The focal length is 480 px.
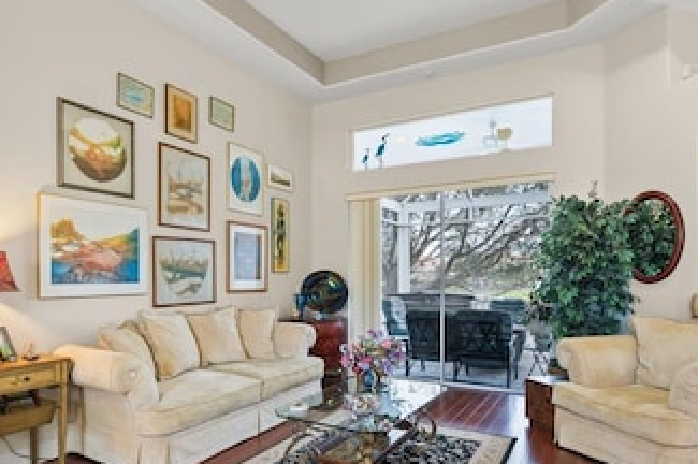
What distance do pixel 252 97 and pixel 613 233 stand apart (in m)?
3.90

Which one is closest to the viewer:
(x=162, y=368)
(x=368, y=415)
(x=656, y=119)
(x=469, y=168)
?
(x=368, y=415)

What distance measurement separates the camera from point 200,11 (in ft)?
14.1

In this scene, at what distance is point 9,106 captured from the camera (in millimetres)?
3212

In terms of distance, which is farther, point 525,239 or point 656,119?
point 525,239

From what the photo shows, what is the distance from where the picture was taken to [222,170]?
5044 mm

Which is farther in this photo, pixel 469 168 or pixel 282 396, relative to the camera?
pixel 469 168

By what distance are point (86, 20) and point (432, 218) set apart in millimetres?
4066

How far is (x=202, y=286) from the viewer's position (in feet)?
15.4

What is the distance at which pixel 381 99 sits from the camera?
243 inches

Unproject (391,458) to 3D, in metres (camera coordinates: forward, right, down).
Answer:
(3.19, 0.28, 1.59)

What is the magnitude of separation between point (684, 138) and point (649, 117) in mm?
387

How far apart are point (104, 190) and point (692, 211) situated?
483cm

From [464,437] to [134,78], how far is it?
159 inches

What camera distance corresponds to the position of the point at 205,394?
10.6 ft

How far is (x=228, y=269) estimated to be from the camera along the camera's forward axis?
5054mm

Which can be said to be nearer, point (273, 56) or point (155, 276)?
point (155, 276)

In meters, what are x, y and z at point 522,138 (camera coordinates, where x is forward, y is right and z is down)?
(5.45, 1.85, -0.96)

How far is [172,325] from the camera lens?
389cm

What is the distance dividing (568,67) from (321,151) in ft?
9.75

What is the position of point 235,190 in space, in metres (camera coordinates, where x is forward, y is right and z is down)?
(5.20, -1.27, -0.41)

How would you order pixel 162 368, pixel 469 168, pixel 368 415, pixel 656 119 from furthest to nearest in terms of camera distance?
pixel 469 168, pixel 656 119, pixel 162 368, pixel 368 415

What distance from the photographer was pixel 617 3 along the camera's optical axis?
14.3 ft
